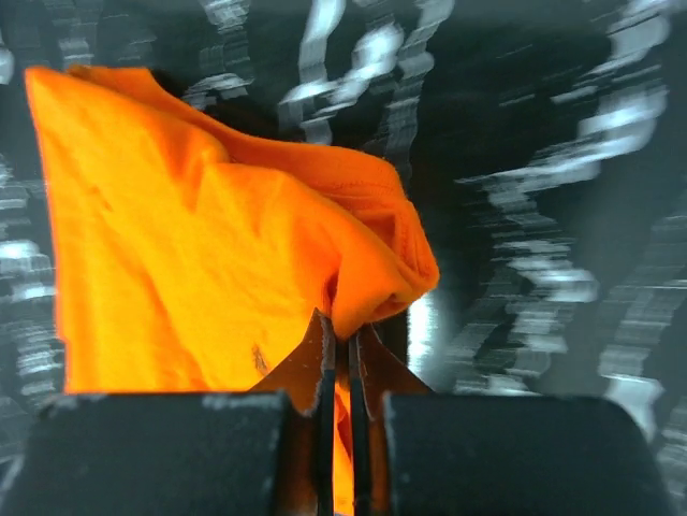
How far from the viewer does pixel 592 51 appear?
0.17 m

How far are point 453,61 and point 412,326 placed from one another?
0.417 feet

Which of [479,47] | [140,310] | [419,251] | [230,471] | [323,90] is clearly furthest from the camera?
[140,310]

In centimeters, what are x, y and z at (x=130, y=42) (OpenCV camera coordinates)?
(-11.0, -11.1, 21.0)

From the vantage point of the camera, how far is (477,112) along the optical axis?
0.18m

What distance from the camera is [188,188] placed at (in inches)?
7.29

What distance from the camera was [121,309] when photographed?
9.20 inches

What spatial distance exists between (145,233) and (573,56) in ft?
0.69

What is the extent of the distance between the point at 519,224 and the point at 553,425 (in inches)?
6.88

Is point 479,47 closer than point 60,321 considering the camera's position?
Yes

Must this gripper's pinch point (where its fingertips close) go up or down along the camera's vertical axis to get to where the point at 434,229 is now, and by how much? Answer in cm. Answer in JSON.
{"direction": "up", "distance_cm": 3.5}

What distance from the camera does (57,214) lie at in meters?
0.23

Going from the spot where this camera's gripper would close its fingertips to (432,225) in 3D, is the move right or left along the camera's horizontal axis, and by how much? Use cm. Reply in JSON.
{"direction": "right", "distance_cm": 4.2}

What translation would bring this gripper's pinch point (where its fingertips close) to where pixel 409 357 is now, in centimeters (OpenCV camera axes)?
(3.5, 3.2, 7.8)

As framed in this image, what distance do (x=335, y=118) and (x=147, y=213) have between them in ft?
0.34

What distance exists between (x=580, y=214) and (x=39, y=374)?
14.42 inches

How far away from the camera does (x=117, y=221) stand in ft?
0.72

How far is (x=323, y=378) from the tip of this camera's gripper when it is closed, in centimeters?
6.4

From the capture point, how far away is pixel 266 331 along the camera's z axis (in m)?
0.19

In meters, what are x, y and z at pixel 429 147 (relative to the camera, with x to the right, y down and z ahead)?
(0.038, -0.052, 0.192)

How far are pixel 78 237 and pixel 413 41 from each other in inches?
8.02

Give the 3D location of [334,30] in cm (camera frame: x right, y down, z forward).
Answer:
(-0.6, -10.4, 18.7)

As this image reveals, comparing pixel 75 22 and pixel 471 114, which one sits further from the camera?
pixel 75 22

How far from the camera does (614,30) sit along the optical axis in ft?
0.53

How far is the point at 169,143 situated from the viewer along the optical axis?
0.596 feet

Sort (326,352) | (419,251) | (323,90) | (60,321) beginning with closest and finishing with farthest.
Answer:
1. (326,352)
2. (419,251)
3. (323,90)
4. (60,321)

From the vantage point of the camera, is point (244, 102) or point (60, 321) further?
point (60, 321)
